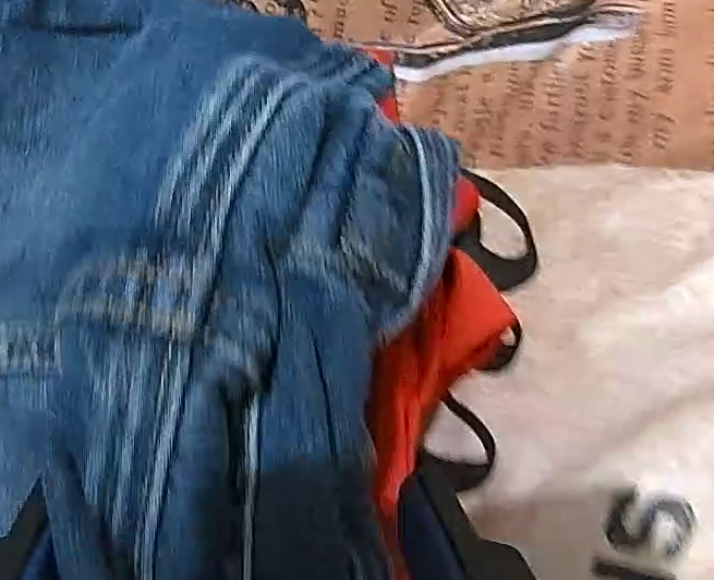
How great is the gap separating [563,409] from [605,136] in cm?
10.0

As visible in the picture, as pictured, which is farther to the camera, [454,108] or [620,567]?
[454,108]

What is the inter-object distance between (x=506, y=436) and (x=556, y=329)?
0.104ft

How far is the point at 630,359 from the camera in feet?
0.49

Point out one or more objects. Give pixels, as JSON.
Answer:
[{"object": "orange garment", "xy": [443, 351]}, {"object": "jeans", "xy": [61, 209]}]

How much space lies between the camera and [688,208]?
0.17m

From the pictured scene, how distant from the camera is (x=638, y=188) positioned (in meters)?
0.18

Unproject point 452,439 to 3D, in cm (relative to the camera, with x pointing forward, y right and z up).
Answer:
(15.5, 2.3, -3.5)

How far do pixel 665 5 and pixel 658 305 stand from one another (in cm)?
12.5

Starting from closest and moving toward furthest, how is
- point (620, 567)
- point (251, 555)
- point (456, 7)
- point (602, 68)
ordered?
point (251, 555)
point (620, 567)
point (602, 68)
point (456, 7)

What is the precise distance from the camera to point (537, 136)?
218 millimetres

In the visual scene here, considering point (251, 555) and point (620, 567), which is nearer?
point (251, 555)

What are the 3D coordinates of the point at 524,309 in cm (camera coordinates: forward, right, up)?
(17.5, 4.5, -0.5)

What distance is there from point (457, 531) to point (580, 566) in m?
0.05

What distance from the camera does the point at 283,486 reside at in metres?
0.10

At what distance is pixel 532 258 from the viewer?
18.6cm

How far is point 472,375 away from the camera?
0.17 metres

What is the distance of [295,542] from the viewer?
0.10 m
